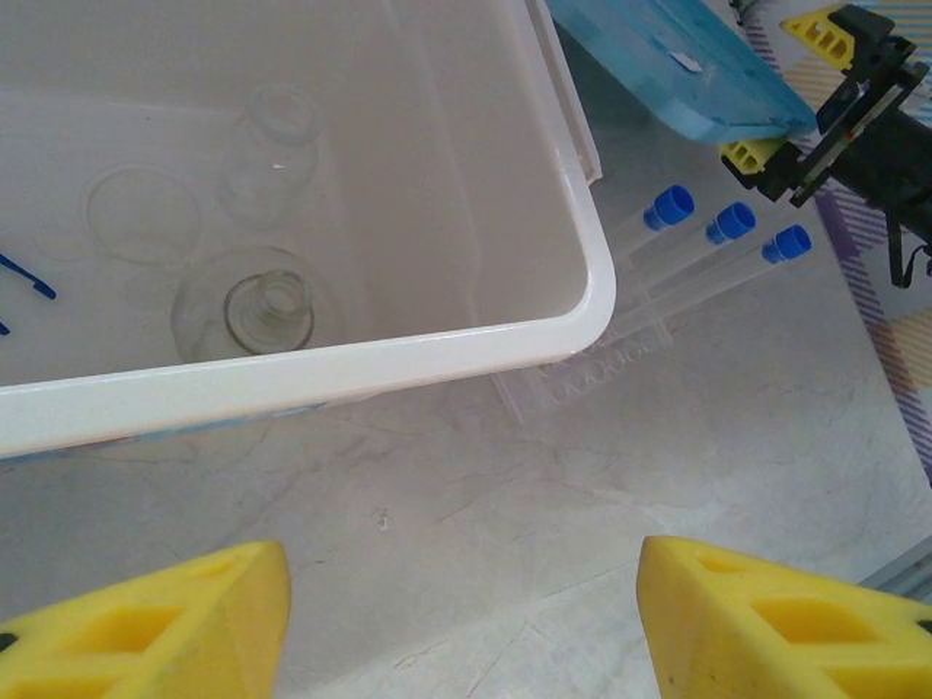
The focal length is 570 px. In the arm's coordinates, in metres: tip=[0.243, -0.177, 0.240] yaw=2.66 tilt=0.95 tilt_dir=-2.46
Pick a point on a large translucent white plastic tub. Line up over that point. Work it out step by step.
Large translucent white plastic tub: at (436, 350)
Going straight down, the gripper lands at: (238, 580)
Error right in the picture ~ 0.018 m
Error up in the picture ~ 0.058 m
Picture right, in the arm's axes = (cos(yaw), sin(yaw)) = (cos(2.66), sin(2.66)) = (-0.886, 0.463)
Picture up, in the arm's axes = (-sin(yaw), cos(yaw)) = (-0.463, -0.886)
Move = error right * picture right + error up * picture up = 0.018 * (-0.886, 0.463) + 0.058 * (-0.463, -0.886) = (-0.043, -0.043) m
Goal = tip + move = (0.243, -0.177) + (-0.043, -0.043) = (0.200, -0.220) m
Length of the move = sqrt((-0.043)**2 + (-0.043)**2) = 0.061 m
Lined up already (within 0.02 m)? 0.061 >= 0.02, so no
